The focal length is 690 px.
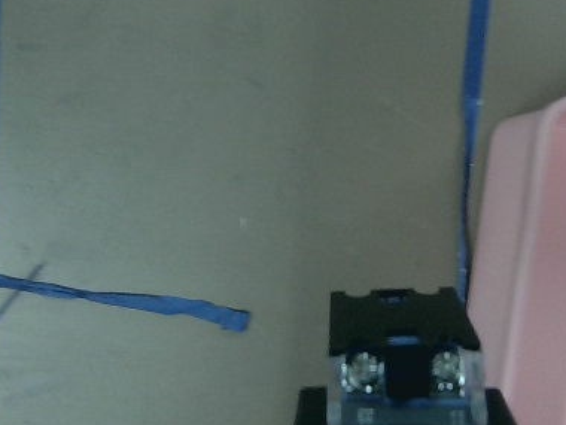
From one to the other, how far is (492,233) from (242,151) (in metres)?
0.128

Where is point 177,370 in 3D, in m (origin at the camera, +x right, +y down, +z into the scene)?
(-0.053, 0.081, 0.365)

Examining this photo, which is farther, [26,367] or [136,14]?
[26,367]

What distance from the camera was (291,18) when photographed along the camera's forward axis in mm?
336

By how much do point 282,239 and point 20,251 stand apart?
0.427 feet

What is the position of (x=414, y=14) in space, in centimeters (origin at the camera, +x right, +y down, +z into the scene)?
(6.5, -9.8, 33.2)

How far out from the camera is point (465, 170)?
342mm

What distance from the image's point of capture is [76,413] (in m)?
0.371

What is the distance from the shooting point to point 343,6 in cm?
33.3

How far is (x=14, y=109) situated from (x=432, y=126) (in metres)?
0.206

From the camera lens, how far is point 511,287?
264mm

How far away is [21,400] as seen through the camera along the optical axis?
1.216 feet

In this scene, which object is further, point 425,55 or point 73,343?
point 73,343

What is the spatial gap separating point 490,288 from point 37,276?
222mm

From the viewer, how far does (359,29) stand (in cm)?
33.5

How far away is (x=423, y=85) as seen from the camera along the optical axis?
1.107 ft

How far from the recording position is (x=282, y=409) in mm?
366

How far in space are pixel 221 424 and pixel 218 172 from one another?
13.1cm

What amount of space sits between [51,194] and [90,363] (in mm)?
88

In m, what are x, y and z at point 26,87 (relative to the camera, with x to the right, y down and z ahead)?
(-0.124, -0.061, 0.347)
